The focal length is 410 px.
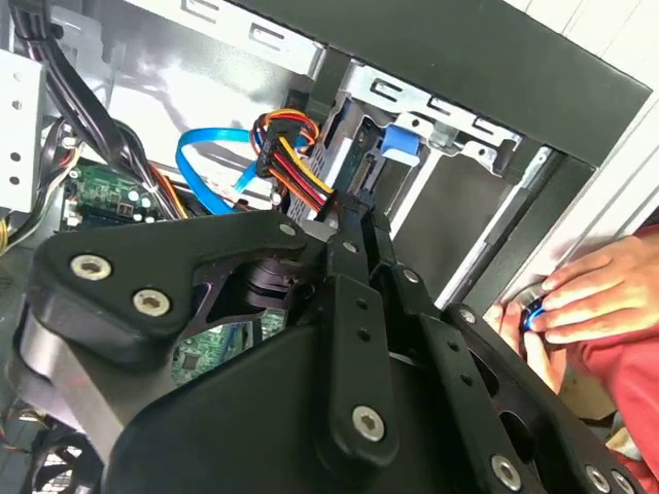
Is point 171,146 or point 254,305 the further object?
point 171,146

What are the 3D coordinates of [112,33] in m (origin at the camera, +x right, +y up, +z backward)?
(-0.120, 0.119, -0.226)

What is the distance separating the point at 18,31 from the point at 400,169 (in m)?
0.162

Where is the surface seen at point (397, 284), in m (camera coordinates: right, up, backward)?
(0.021, -0.012, -0.120)

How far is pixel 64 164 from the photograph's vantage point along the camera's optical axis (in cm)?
28.0

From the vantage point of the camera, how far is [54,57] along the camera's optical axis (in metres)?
0.164

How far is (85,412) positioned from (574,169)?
0.196 meters

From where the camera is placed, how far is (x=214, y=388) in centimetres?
6.4

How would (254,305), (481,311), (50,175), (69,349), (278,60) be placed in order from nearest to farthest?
1. (69,349)
2. (254,305)
3. (278,60)
4. (481,311)
5. (50,175)

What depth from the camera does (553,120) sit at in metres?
0.166

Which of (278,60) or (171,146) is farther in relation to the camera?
(171,146)

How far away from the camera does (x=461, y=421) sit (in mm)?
71

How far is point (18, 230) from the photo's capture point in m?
0.313

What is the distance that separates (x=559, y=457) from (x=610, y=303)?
0.399 metres

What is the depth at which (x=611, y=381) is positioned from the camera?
0.674m

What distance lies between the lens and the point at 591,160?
178 millimetres

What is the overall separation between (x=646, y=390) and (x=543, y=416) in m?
0.711

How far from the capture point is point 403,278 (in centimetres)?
12.6

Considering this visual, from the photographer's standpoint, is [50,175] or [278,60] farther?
[50,175]

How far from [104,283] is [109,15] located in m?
0.278

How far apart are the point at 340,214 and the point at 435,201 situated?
15.8 centimetres

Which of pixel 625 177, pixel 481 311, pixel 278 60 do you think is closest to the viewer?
pixel 278 60

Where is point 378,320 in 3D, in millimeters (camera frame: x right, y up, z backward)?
(11, -16, -89)
